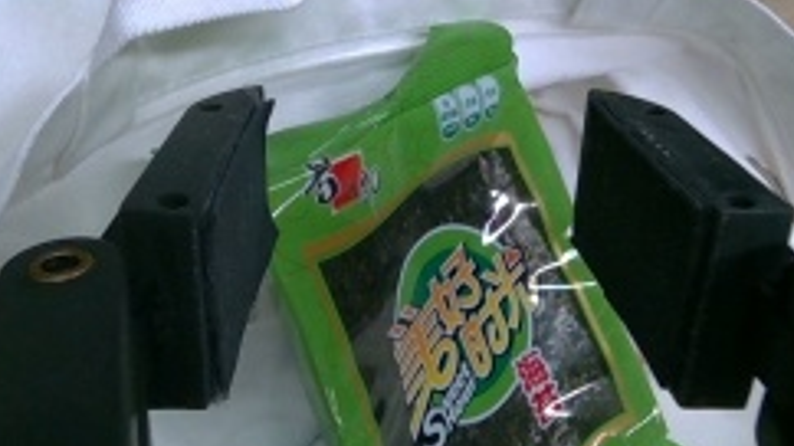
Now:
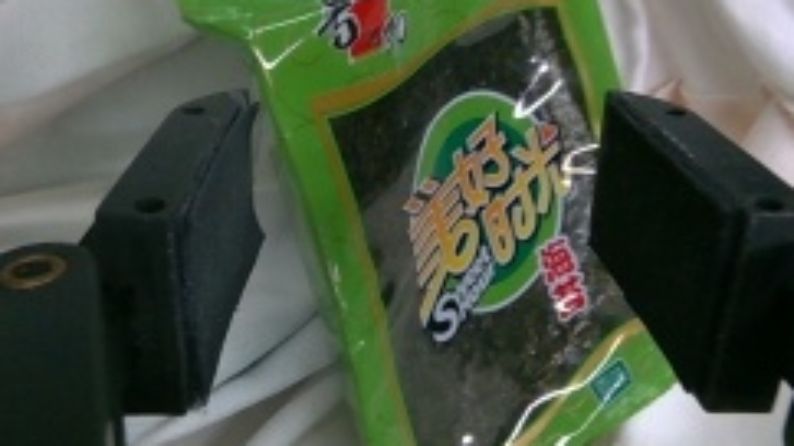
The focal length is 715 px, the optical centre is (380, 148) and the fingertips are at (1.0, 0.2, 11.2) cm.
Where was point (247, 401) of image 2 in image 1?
out of view
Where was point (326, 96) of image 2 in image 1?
[314, 244]
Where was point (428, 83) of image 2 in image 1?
[401, 224]
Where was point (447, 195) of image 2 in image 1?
[426, 319]
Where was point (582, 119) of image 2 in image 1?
[542, 241]
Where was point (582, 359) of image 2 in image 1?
out of view
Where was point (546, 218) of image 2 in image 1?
[518, 332]
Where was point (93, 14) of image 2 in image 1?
[115, 189]
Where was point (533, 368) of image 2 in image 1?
out of view
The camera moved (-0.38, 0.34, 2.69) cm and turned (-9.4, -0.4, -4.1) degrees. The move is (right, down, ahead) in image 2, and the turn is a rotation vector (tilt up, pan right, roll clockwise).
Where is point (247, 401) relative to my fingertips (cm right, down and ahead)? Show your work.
Match in image 1: out of view, so can't triangulate
Depth ≈ 15.1 cm
Right of the camera = (x - centre x) × depth / focal length = (247 - 380) × 15.1 / 715 = -2.8 cm
Down from the camera = (y - centre y) × depth / focal length = (401 - 148) × 15.1 / 715 = 5.3 cm
Offset = (right, down, depth) - fingertips = (-2.8, 5.3, 15.1) - (1.0, 0.2, 11.2) = (-3.8, 5.1, 3.9) cm
Between the fingers? no
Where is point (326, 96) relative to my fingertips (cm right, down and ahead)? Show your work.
Match in image 1: (314, 244)
Lens distortion: small
With the camera's turn undone = (314, 244) rotated by (9.4, 0.4, 4.1) degrees = (317, 121)
Shift in y = 121 - 96 = 25 px
Pixels from centre = 121 - 148 = -27 px
Depth = (focal length × move down - pixels from centre × move ahead) / shift = (715 × 0.34 - (-27) × 2.69) / 25 = (243.1 - (-72.63)) / 25 = 315.73 / 25 = 12.6 cm
Right of the camera = (x - centre x) × depth / focal length = (326 - 380) × 12.6 / 715 = -1.0 cm
Down from the camera = (y - centre y) × depth / focal length = (96 - 148) × 12.6 / 715 = -0.9 cm
Offset = (right, down, depth) - fingertips = (-1.0, -0.9, 12.6) - (1.0, 0.2, 11.2) = (-2.0, -1.1, 1.4) cm
Between the fingers? no
